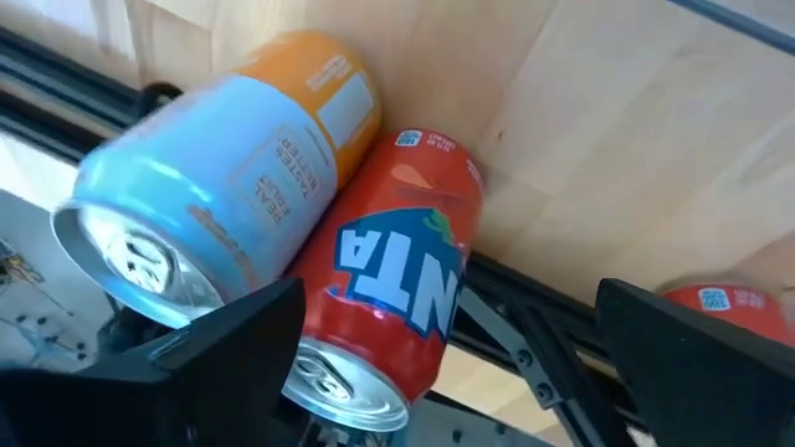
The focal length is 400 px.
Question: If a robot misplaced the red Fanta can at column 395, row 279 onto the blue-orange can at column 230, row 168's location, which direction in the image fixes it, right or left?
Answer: right

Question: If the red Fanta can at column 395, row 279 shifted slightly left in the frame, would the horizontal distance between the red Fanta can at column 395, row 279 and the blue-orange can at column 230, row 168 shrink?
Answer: yes

